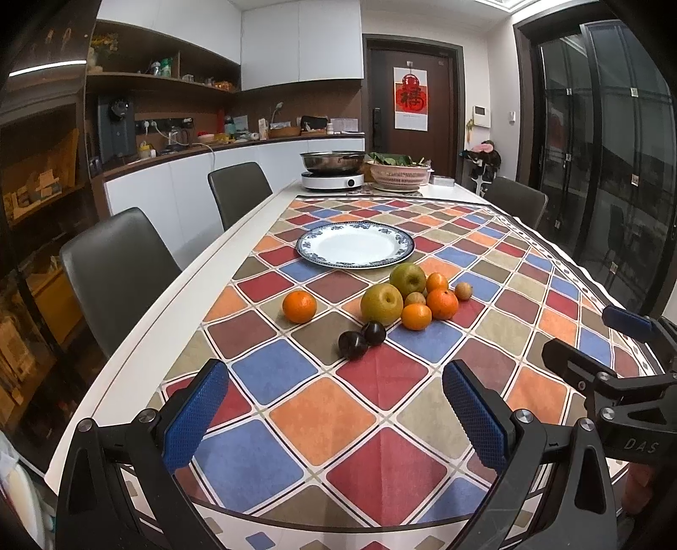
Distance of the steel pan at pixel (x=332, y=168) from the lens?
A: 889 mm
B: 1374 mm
A
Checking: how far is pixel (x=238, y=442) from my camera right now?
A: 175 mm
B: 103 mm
A
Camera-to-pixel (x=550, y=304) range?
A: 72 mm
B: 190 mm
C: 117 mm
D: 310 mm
D
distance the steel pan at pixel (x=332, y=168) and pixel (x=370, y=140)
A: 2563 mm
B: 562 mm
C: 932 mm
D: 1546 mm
D
